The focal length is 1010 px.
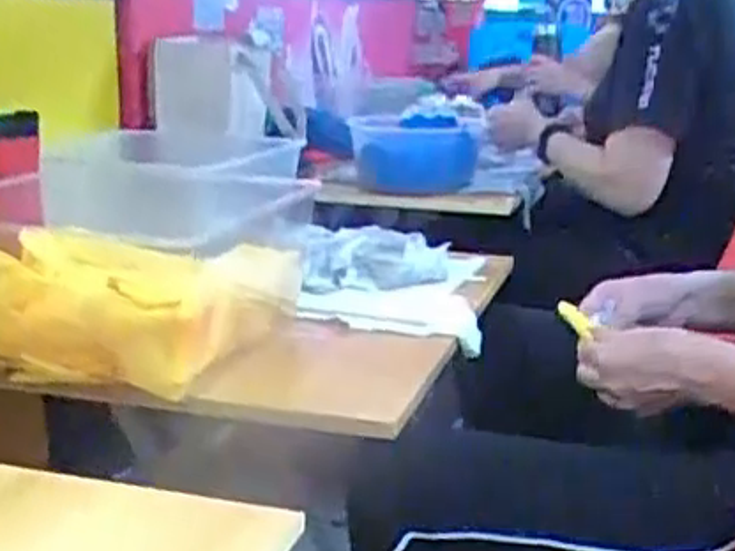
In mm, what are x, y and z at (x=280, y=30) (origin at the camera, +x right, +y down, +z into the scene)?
(-160, -447, 1858)

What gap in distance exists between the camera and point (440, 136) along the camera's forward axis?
5.053 ft

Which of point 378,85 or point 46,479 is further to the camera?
point 378,85

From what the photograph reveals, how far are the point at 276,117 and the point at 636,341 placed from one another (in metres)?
0.86

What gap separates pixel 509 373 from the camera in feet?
3.51

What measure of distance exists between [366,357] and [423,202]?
47.7 centimetres

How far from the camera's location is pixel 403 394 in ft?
3.46

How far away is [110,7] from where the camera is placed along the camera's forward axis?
1.41m

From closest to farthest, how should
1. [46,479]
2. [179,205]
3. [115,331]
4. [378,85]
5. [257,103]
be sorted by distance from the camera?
1. [46,479]
2. [115,331]
3. [179,205]
4. [257,103]
5. [378,85]

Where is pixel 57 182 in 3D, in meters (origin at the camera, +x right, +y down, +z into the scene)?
(-0.356, -0.107, 1.175)

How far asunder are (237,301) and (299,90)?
3.567ft

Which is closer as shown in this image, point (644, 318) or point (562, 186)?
point (644, 318)

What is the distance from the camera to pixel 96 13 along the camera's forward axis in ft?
4.59

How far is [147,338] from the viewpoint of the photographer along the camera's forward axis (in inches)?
31.38

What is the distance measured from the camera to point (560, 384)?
1.09 meters

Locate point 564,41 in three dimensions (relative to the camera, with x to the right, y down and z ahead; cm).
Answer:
(46.1, -54.8, 235.8)

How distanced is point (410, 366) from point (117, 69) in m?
0.70

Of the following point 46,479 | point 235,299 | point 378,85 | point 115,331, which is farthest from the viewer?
point 378,85

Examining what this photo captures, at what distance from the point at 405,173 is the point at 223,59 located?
0.33 m

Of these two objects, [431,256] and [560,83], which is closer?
[431,256]

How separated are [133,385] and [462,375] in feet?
1.20

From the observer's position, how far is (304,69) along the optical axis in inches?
79.23

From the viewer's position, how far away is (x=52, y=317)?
0.83m
